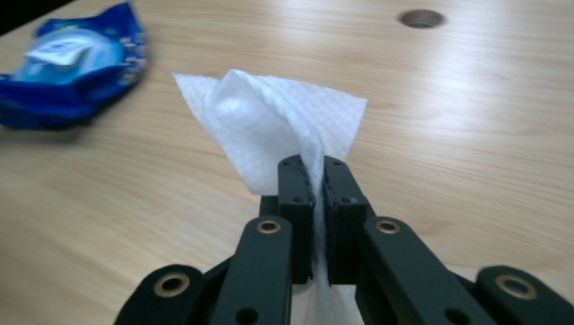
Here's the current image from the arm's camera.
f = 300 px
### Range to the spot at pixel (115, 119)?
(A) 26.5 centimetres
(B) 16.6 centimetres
A

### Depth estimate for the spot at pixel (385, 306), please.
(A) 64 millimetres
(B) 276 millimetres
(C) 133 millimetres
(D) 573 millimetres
A

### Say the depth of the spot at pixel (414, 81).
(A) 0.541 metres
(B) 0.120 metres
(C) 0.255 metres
C

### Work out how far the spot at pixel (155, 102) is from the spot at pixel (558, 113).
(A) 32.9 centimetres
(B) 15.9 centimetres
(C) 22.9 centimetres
A

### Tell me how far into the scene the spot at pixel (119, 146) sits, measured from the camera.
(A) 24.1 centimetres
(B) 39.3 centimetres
A

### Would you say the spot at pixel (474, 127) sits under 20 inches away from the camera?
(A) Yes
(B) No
A

